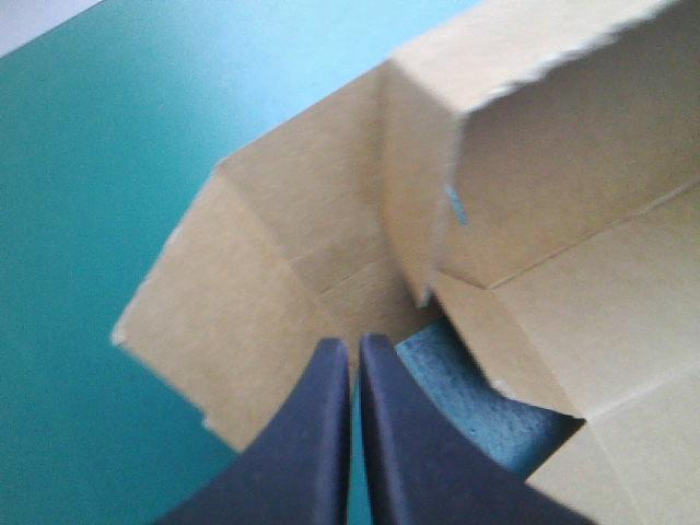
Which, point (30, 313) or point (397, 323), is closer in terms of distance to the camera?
point (397, 323)

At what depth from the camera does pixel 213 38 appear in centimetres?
46.1

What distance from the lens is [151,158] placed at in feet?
1.441

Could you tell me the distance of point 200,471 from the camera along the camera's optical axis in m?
0.367

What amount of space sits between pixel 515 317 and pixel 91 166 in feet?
1.145

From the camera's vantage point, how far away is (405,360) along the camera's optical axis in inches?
14.57

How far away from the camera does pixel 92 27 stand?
0.483m

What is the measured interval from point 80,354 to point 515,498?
15.96 inches

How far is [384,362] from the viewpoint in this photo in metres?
0.102

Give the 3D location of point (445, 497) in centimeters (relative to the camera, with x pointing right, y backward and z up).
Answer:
(1.1, -6.2, -3.0)

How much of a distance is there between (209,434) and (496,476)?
1.125 ft

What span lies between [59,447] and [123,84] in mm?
288

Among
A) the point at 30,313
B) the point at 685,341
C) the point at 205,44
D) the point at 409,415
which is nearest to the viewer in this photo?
the point at 409,415

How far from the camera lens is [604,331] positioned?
0.347 m

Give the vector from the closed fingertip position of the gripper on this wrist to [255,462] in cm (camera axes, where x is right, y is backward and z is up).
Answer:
(-1.4, 4.7, 0.1)

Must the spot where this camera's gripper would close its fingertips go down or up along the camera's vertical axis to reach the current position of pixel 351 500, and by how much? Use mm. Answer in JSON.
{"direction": "down", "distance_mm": 139}

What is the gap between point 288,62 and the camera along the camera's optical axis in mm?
445

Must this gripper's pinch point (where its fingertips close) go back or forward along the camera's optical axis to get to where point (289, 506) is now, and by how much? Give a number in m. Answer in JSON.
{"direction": "back", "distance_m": 0.059}

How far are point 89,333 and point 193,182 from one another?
0.136 meters

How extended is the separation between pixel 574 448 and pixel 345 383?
28.7cm

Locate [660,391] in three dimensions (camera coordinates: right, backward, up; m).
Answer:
(0.189, -0.330, -0.094)

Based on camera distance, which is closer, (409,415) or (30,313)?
(409,415)

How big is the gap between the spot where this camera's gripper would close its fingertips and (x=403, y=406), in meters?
0.035

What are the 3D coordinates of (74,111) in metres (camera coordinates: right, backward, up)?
(-0.229, -0.462, 0.105)

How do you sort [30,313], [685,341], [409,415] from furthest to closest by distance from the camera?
[30,313] > [685,341] > [409,415]

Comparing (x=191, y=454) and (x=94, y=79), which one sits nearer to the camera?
(x=191, y=454)

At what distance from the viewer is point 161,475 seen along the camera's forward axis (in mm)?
370
